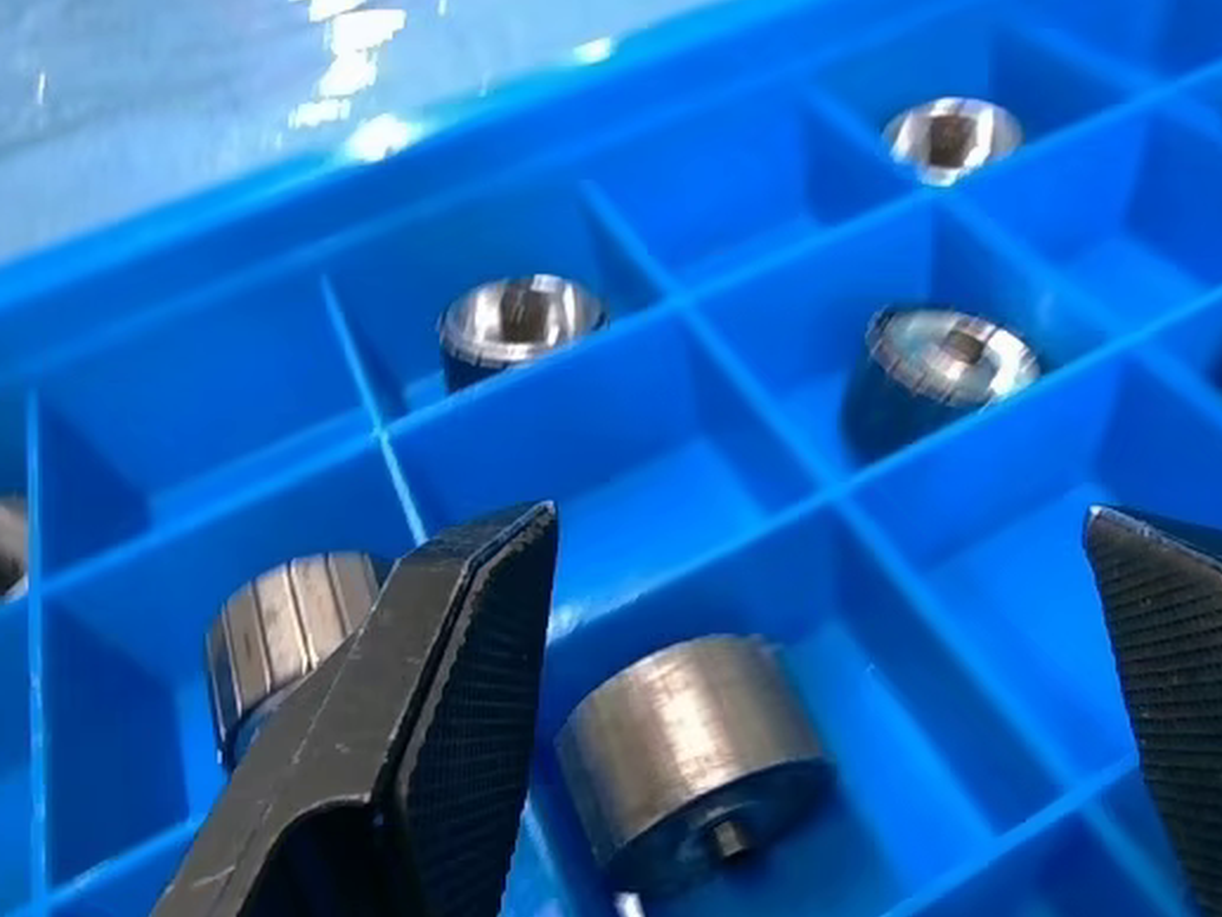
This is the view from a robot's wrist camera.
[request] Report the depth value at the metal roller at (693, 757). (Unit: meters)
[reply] Looks like 0.12 m.
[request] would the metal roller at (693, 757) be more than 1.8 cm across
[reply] Yes.
